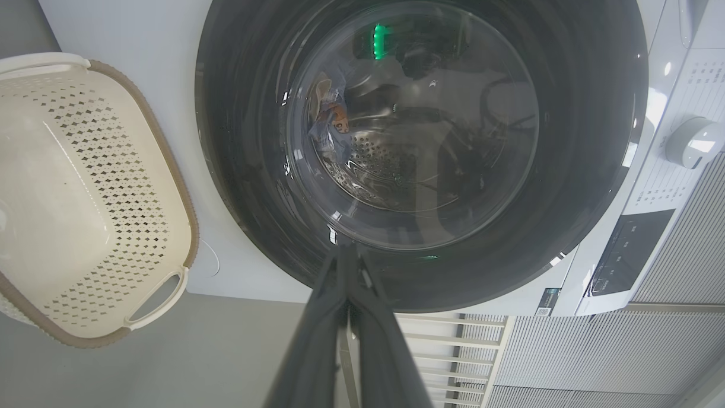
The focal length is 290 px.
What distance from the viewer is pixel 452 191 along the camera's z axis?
1.258ft

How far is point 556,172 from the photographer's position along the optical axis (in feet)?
1.005

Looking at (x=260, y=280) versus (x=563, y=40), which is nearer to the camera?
(x=563, y=40)

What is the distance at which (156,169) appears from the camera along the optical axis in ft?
1.249

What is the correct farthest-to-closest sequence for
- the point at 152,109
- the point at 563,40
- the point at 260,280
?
1. the point at 260,280
2. the point at 152,109
3. the point at 563,40

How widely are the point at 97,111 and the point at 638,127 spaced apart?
0.585 meters

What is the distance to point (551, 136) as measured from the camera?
296mm

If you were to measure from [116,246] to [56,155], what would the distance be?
0.497ft

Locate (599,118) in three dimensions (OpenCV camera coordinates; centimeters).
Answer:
(22.7, -8.2, 27.0)

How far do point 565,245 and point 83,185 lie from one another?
0.636 metres

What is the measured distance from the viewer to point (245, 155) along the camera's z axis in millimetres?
329

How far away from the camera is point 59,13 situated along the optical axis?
11.97 inches

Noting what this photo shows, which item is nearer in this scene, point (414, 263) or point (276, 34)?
point (276, 34)

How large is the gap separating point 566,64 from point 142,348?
2.318 feet

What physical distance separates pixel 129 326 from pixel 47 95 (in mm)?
277

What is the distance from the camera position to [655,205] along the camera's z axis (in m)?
0.348

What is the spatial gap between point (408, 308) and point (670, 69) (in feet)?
1.299

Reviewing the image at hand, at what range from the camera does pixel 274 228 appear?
1.214ft

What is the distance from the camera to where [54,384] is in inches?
13.02

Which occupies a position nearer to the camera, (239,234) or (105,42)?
(105,42)

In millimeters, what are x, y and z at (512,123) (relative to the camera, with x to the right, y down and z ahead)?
(165, -88, 314)

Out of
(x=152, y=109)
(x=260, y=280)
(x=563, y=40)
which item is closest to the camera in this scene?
(x=563, y=40)

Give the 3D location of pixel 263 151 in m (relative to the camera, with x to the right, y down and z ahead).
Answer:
(-0.116, -0.061, 0.332)
